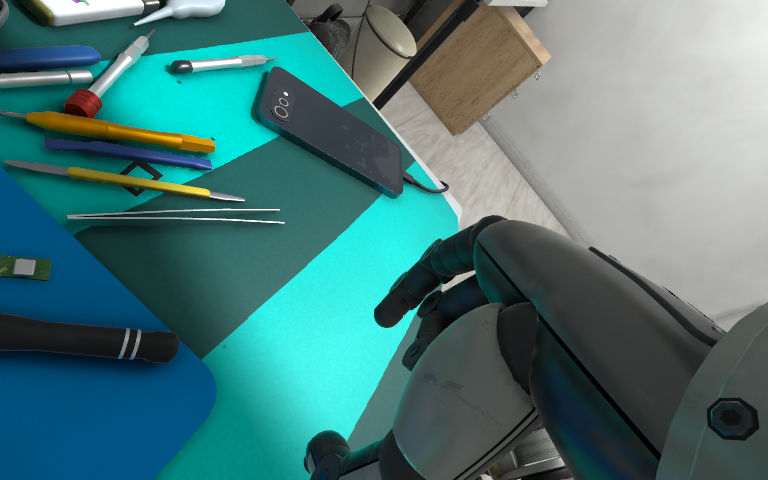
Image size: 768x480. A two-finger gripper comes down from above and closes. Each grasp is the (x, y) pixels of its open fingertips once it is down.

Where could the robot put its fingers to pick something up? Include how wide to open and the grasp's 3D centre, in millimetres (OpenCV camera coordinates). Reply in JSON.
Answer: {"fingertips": [[181, 197], [196, 242]], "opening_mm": 30, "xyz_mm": [-116, -12, 233]}

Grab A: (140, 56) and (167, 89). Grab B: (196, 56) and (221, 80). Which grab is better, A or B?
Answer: B

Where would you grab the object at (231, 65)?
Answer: [[215, 52], [238, 80]]

